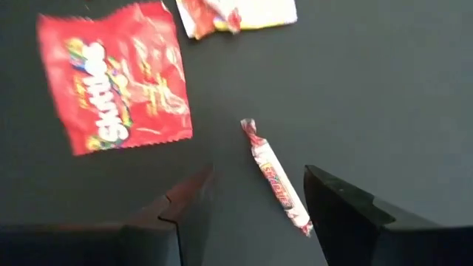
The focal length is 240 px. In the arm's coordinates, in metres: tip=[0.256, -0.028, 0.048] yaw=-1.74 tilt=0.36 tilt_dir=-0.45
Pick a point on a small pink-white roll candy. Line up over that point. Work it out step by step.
Small pink-white roll candy: pixel (277, 175)
Going straight down, the gripper lands at: (246, 160)
Offset right in the picture ≈ 0.019 m
Offset up in the picture ≈ -0.008 m
Picture right, in the arm's axes = (cos(yaw), sin(yaw)) = (cos(-1.74), sin(-1.74)) = (-0.168, -0.986)
Picture up, in the arm's axes = (-sin(yaw), cos(yaw)) = (0.986, -0.168)
Move = offset right × picture right + offset up × picture up = 0.019 × (-0.168, -0.986) + (-0.008) × (0.986, -0.168) = (-0.011, -0.017) m
New position = tip + move = (0.256, -0.028) + (-0.011, -0.017) = (0.245, -0.045) m
Length of the move = √((-0.011)² + (-0.017)²) = 0.02025 m
Lined up to begin with (within 0.02 m)? 0.02025 ≥ 0.02, so no
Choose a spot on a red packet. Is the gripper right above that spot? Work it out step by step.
Red packet: pixel (114, 74)
Going straight down, the gripper lands at: (246, 160)
Offset right in the picture ≈ -0.081 m
Offset up in the picture ≈ 0.054 m
Picture right, in the arm's axes = (cos(yaw), sin(yaw)) = (cos(-1.74), sin(-1.74)) = (-0.168, -0.986)
Picture up, in the arm's axes = (-sin(yaw), cos(yaw)) = (0.986, -0.168)
Move = offset right × picture right + offset up × picture up = -0.081 × (-0.168, -0.986) + 0.054 × (0.986, -0.168) = (0.067, 0.071) m
New position = tip + move = (0.256, -0.028) + (0.067, 0.071) = (0.323, 0.043) m
Length of the move = √(0.067² + 0.071²) = 0.098 m
Lined up (within 0.02 m)? 0.098 ≥ 0.02, so no
